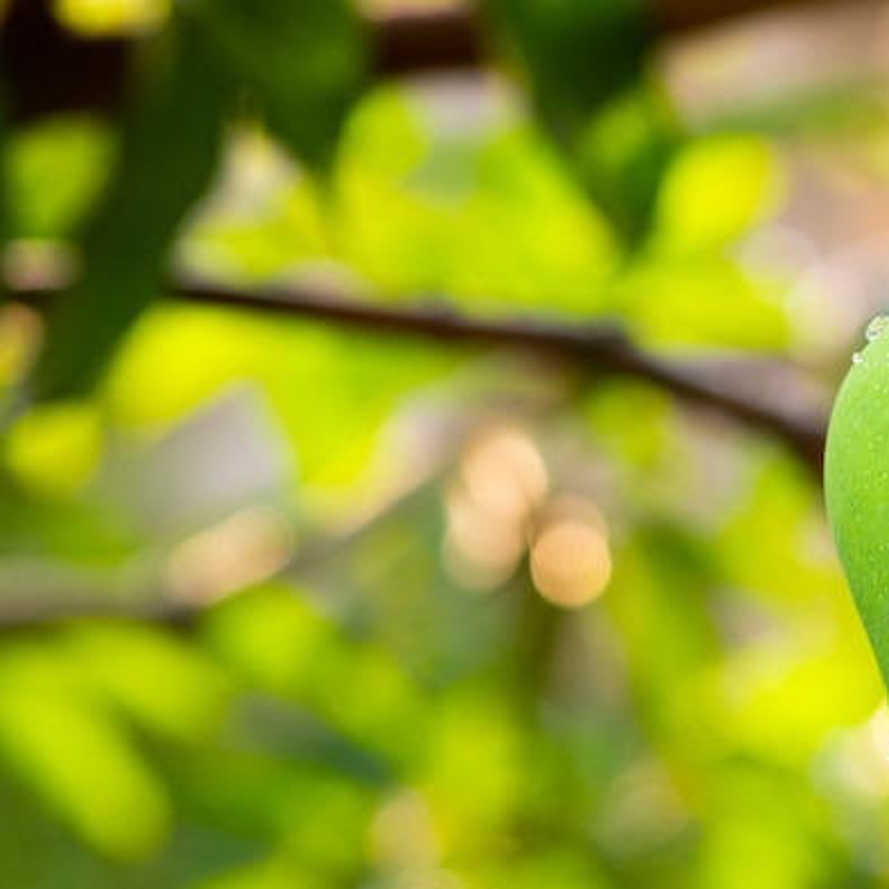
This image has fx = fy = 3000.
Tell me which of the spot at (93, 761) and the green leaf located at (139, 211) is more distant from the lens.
spot at (93, 761)
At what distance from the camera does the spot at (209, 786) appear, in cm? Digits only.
137.0
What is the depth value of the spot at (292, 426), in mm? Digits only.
1418
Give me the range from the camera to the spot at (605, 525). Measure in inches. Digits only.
57.2
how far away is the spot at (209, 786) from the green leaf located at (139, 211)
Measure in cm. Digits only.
39.7
